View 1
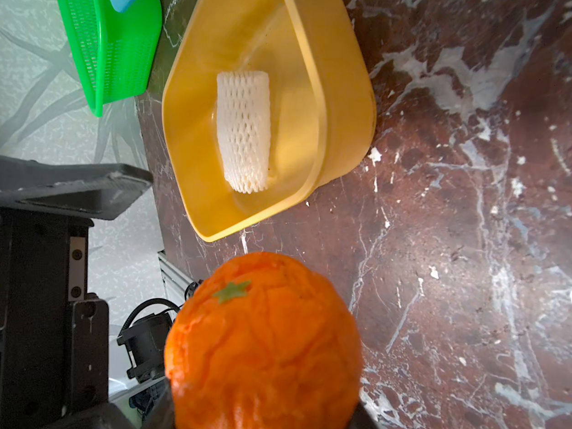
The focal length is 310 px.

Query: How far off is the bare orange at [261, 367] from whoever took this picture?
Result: approx. 68 mm
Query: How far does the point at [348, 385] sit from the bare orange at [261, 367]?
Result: approx. 23 mm
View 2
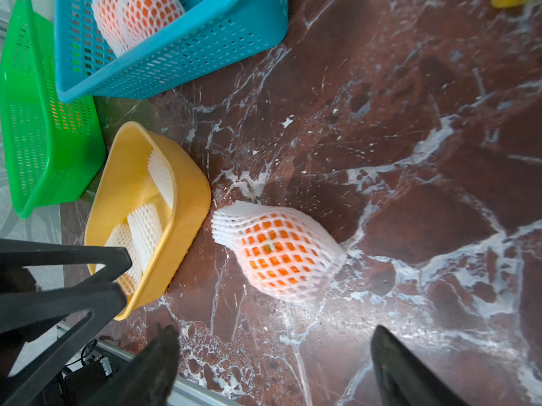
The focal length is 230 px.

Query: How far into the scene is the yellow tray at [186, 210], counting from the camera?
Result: approx. 262 mm
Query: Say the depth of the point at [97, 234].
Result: approx. 378 mm
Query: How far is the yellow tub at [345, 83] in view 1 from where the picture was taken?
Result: approx. 180 mm
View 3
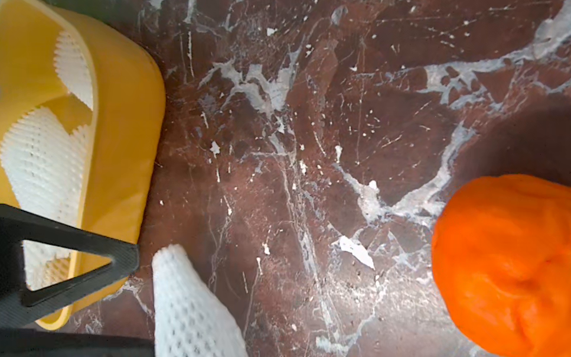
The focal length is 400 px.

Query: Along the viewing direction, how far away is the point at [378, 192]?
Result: approx. 235 mm
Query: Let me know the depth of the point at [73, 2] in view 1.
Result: approx. 540 mm
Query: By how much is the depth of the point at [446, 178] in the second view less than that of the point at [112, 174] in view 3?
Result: 139 mm
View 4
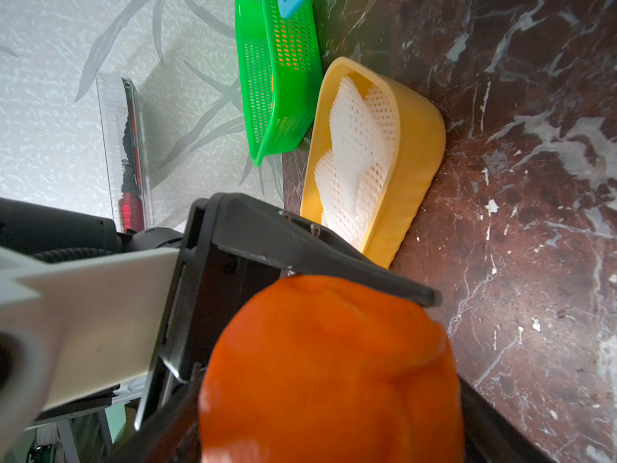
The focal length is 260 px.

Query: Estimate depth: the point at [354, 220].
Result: approx. 260 mm
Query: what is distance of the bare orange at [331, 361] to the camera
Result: approx. 61 mm
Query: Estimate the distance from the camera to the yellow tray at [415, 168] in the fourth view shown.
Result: approx. 209 mm
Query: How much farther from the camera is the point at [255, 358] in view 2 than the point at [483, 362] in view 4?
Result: 67 mm
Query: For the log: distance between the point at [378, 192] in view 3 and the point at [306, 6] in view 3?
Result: approx. 118 mm
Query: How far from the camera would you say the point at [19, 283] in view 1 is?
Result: approx. 133 mm
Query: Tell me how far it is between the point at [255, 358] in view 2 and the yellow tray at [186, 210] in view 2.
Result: approx. 184 mm
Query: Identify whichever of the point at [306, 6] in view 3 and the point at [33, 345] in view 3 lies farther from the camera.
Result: the point at [306, 6] in view 3
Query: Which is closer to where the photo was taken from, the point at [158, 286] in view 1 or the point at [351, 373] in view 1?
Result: the point at [351, 373] in view 1
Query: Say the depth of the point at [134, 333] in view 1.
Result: approx. 450 mm
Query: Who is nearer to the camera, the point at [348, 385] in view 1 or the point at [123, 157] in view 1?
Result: the point at [348, 385] in view 1
